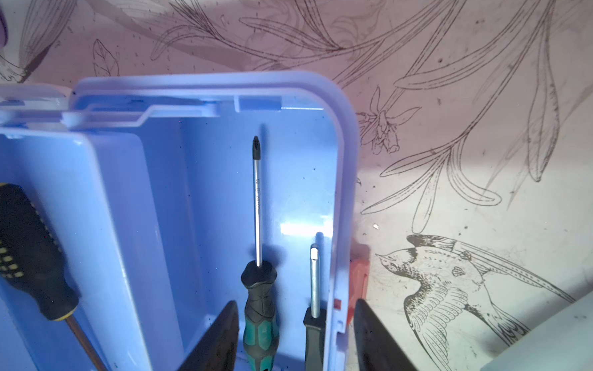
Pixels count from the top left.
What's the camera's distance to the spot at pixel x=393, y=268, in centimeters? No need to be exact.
roughly 17 cm
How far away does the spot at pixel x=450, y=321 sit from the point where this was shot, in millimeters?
roughly 169 mm
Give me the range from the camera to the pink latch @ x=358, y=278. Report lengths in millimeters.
roughly 169 mm
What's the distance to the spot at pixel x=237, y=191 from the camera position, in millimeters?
roughly 190 mm
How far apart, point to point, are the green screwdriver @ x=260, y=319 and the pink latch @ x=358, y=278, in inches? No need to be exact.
roughly 3 in
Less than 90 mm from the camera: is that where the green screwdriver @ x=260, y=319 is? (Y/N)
N
